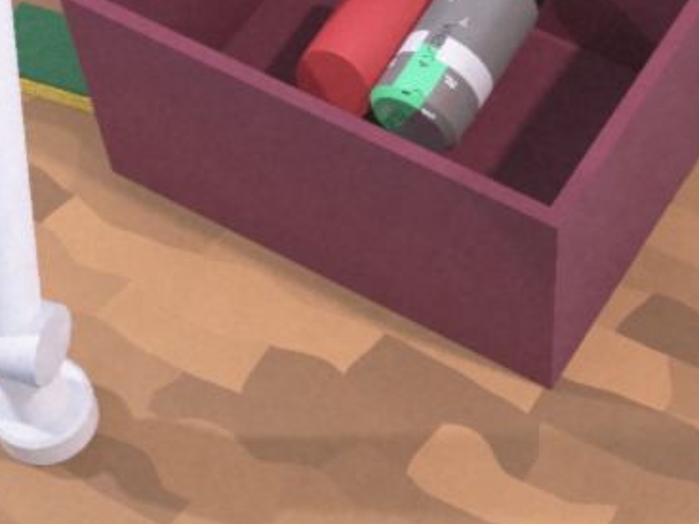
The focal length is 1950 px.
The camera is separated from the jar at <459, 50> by 1.44 meters.
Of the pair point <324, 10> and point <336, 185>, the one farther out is point <324, 10>.
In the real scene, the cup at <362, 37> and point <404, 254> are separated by 0.19 meters, point to point.
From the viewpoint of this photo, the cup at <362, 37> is 1.47 meters away.
